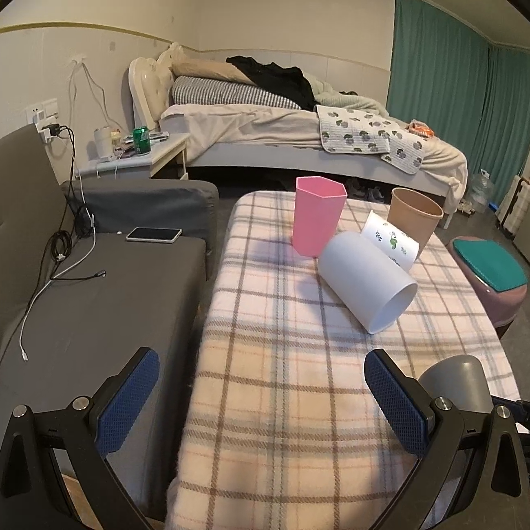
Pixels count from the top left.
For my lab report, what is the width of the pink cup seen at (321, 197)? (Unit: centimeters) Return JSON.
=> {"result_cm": 5.6}
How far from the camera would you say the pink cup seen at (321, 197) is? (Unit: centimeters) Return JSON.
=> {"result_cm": 26.7}
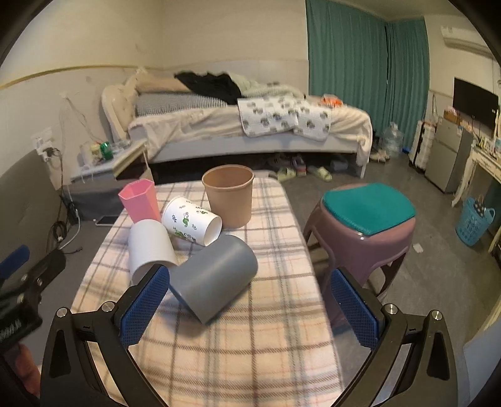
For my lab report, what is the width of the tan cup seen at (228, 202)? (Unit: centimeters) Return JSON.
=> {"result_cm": 7.3}
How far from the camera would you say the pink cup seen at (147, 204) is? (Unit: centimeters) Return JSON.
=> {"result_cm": 29.0}
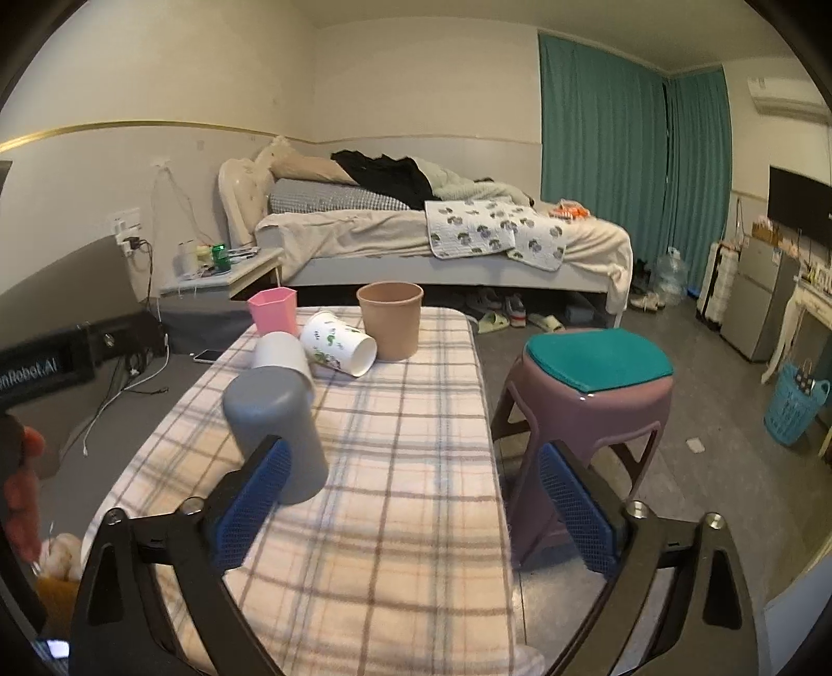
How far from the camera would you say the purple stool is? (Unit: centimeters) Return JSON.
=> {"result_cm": 43.4}
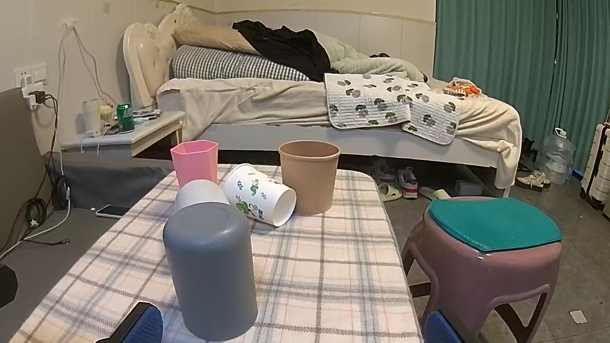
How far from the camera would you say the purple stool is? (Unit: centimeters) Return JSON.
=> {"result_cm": 45.6}
